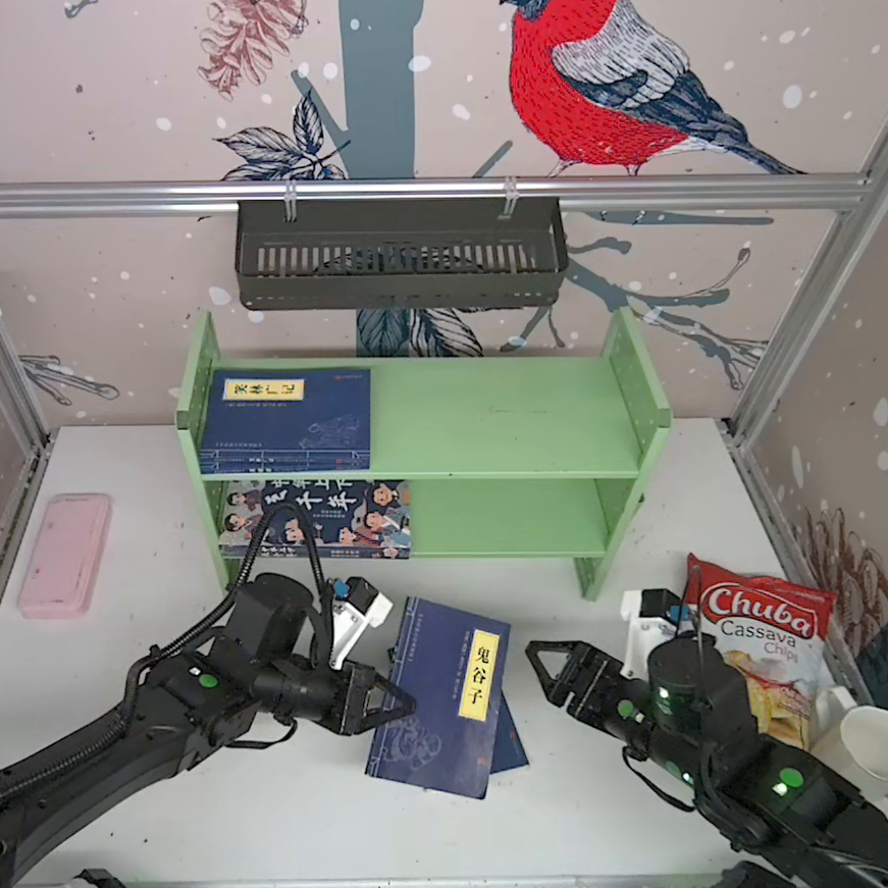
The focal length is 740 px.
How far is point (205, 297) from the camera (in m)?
1.08
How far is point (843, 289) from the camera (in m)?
1.02
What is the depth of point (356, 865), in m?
0.81
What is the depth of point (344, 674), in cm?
69.8
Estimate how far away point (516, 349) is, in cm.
116.2
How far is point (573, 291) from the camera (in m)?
1.08
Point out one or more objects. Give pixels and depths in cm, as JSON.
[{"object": "pink pencil case", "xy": [71, 533], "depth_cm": 107.1}, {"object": "black hanging wire basket", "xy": [316, 255], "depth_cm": 107.7}]
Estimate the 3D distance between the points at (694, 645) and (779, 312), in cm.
72.0
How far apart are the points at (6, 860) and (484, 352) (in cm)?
95.9
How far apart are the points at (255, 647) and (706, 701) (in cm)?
36.0
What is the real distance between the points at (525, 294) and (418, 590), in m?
0.42
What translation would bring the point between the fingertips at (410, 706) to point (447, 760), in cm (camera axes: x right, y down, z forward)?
3.6, 5.2, -1.1
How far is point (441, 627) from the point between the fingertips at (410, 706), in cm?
8.7
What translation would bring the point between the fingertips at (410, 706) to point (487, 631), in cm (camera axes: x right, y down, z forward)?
8.7, -7.0, 3.7
